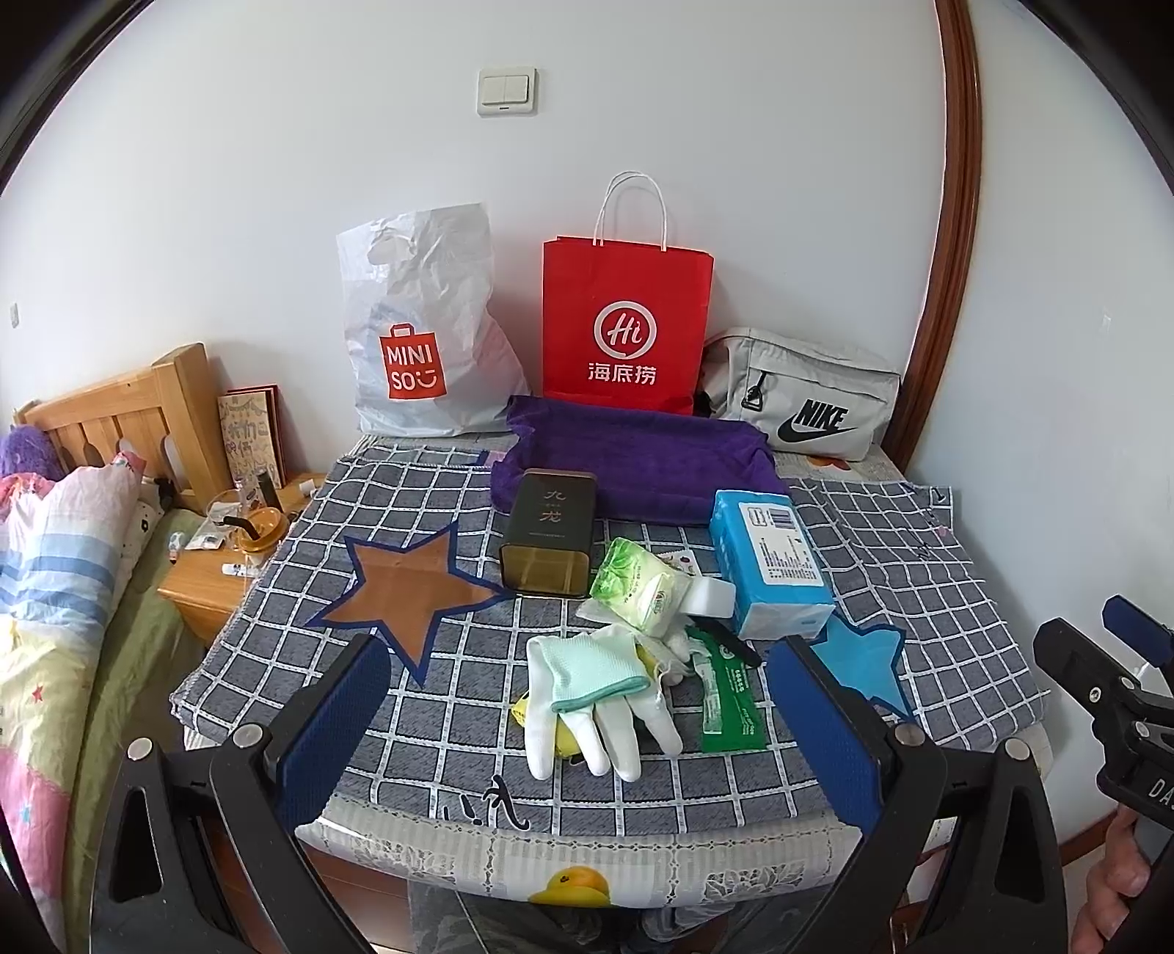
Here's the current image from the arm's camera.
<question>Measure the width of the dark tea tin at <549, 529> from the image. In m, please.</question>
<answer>0.077 metres.</answer>
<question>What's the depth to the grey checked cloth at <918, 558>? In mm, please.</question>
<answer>467 millimetres.</answer>
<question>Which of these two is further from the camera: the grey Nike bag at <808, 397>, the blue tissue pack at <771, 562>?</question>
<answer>The grey Nike bag.</answer>
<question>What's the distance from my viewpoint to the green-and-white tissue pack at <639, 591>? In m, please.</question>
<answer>0.341 metres.</answer>
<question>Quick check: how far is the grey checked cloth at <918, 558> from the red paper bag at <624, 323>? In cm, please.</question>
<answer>50.8 centimetres.</answer>
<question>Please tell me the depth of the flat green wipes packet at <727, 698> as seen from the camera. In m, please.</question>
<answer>0.321 metres.</answer>
